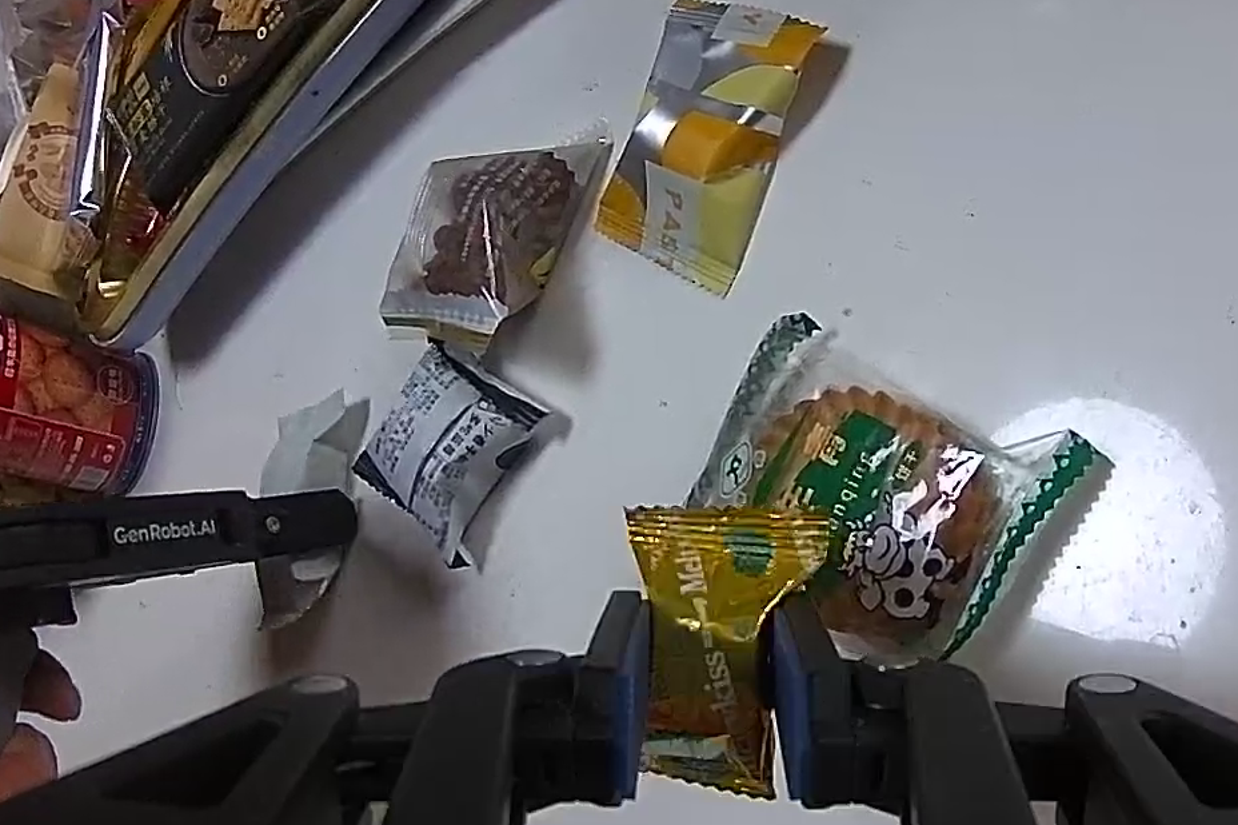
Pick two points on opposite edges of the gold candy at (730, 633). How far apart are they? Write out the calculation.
Real size: about 4.4 cm
Endpoints: (730, 507), (730, 792)
Size in the image = 792 - 507 = 285 px
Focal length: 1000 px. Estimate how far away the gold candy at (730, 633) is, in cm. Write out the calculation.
Distance from the camera = focal length * real size / size in the image = 1000 * 4.4 / 285 = 15.4 cm
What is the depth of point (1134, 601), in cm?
18.4
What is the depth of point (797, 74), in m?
0.246
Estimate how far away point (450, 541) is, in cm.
27.6
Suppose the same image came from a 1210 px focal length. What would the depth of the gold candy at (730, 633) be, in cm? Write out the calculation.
Distance from the camera = focal length * real size / size in the image = 1210 * 4.4 / 285 = 18.7 cm
